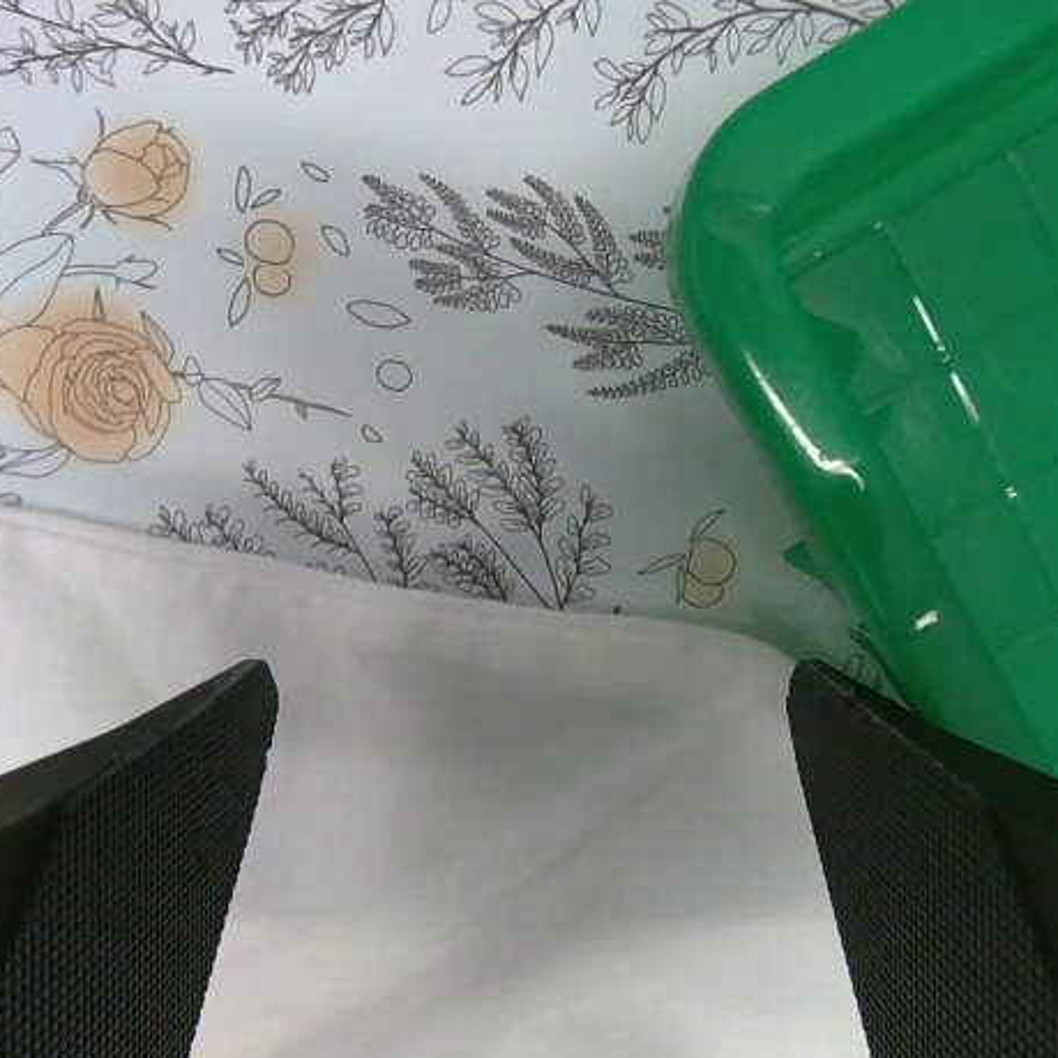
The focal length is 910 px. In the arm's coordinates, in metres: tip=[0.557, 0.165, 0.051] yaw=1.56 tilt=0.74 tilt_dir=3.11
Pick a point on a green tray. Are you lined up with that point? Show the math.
Green tray: at (976, 252)
Where the gripper would land if it went straight down: (528, 641)
Error right in the image ≈ 0.081 m
Error up in the image ≈ 0.073 m
Image right, in the arm's axes = (cos(yaw), sin(yaw)) = (cos(1.56), sin(1.56)) = (0.011, 1.000)
Image up, in the arm's axes = (-sin(yaw), cos(yaw)) = (-1.000, 0.011)
Move = error right · image right + error up · image up = 0.081 · (0.011, 1.000) + 0.073 · (-1.000, 0.011) = (-0.072, 0.082) m
Goal = tip + move = (0.557, 0.165) + (-0.072, 0.082) = (0.485, 0.247) m
Distance to move = √((-0.072)² + 0.082²) = 0.109 m
Lined up (within 0.02 m)? 0.109 ≥ 0.02, so no
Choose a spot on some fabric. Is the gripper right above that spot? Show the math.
Fabric: at (533, 881)
Where the gripper would land if it went straight down: (528, 641)
Error right in the image ≈ 0.002 m
Error up in the image ≈ -0.052 m
Image right, in the arm's axes = (cos(yaw), sin(yaw)) = (cos(1.56), sin(1.56)) = (0.011, 1.000)
Image up, in the arm's axes = (-sin(yaw), cos(yaw)) = (-1.000, 0.011)
Move = error right · image right + error up · image up = 0.002 · (0.011, 1.000) + (-0.052) · (-1.000, 0.011) = (0.052, 0.001) m
Goal = tip + move = (0.557, 0.165) + (0.052, 0.001) = (0.609, 0.166) m
Distance to move = √(0.052² + 0.001²) = 0.052 m
Lined up (within 0.02 m)? 0.052 ≥ 0.02, so no
